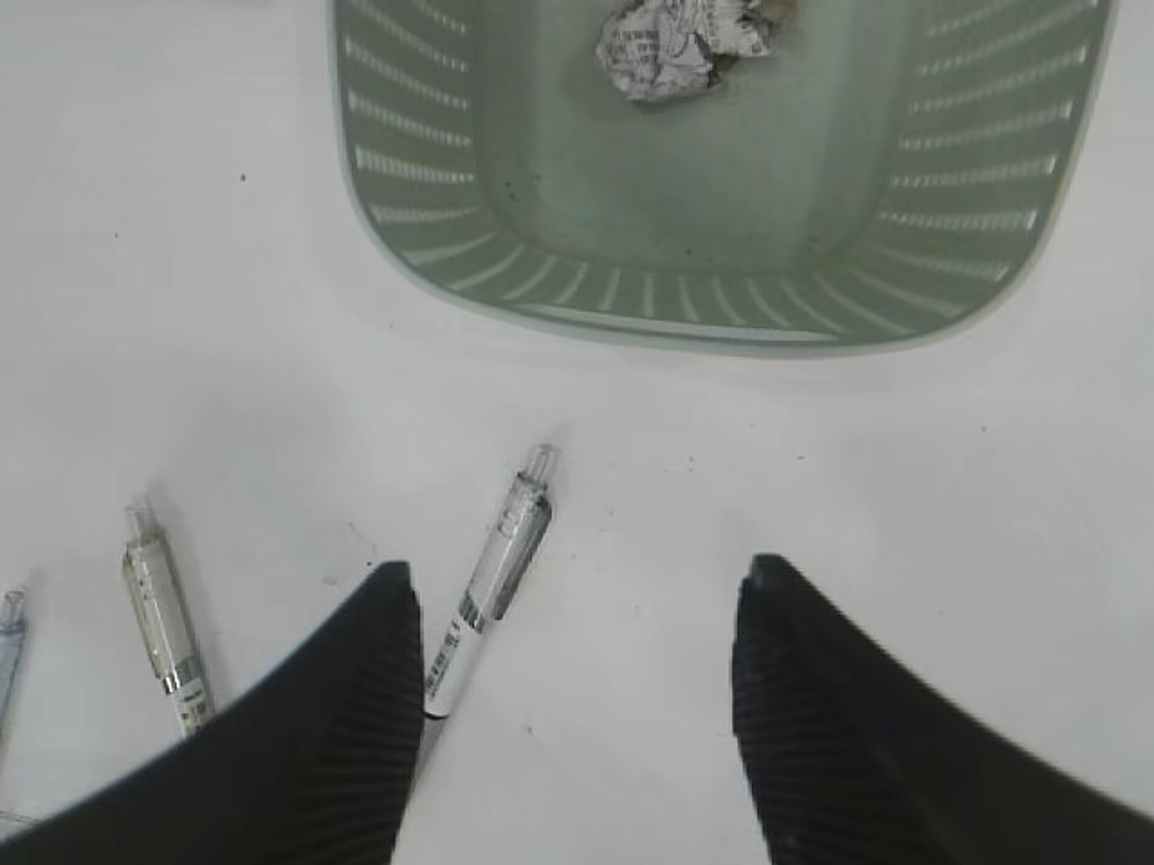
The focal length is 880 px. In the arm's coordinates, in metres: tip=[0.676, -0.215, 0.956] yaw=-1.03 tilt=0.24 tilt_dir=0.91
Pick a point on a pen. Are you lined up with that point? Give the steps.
Pen: at (527, 512)
Where the gripper would land: (607, 375)
Gap right in the image ≈ -0.024 m
Gap up in the image ≈ -0.043 m
Image right, in the arm's axes = (cos(yaw), sin(yaw)) = (cos(-1.03), sin(-1.03)) = (0.515, -0.857)
Image up, in the arm's axes = (-sin(yaw), cos(yaw)) = (0.857, 0.515)
Move = gap right * image right + gap up * image up = -0.024 * (0.515, -0.857) + (-0.043) * (0.857, 0.515) = (-0.049, -0.002) m
New position = tip + move = (0.676, -0.215) + (-0.049, -0.002) = (0.627, -0.217) m
Distance to move = sqrt((-0.049)^2 + (-0.002)^2) = 0.049 m
Lined up (within 0.02 m)? 0.049 >= 0.02, so no
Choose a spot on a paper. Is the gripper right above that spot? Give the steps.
Paper: at (662, 45)
Where the gripper would land: (607, 375)
Gap right in the image ≈ 0.015 m
Gap up in the image ≈ 0.095 m
Image right, in the arm's axes = (cos(yaw), sin(yaw)) = (cos(-1.03), sin(-1.03)) = (0.515, -0.857)
Image up, in the arm's axes = (-sin(yaw), cos(yaw)) = (0.857, 0.515)
Move = gap right * image right + gap up * image up = 0.015 * (0.515, -0.857) + 0.095 * (0.857, 0.515) = (0.089, 0.036) m
New position = tip + move = (0.676, -0.215) + (0.089, 0.036) = (0.765, -0.179) m
Distance to move = sqrt(0.089^2 + 0.036^2) = 0.096 m
Lined up (within 0.02 m)? 0.096 >= 0.02, so no
